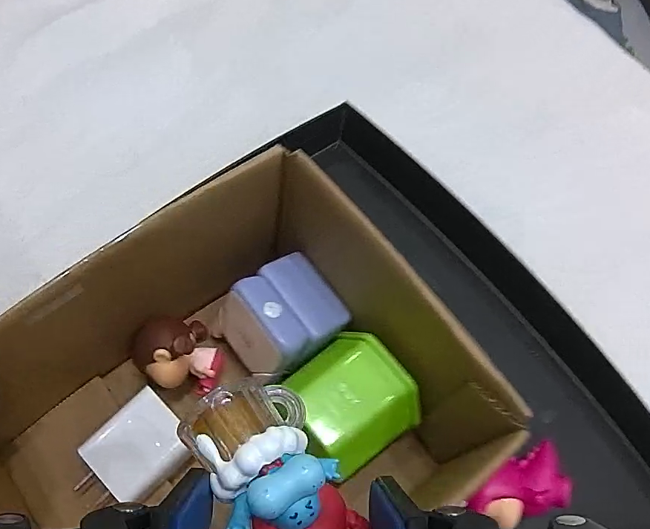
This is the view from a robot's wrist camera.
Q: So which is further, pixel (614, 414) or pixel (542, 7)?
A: Pixel (542, 7).
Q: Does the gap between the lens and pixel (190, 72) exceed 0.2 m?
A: Yes.
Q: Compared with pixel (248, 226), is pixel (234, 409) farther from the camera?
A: No.
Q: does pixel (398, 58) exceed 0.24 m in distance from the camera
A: Yes.
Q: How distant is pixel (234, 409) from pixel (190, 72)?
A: About 0.332 m.
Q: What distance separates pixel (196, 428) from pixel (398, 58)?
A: About 0.390 m.
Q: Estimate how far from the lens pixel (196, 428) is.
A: About 0.136 m.
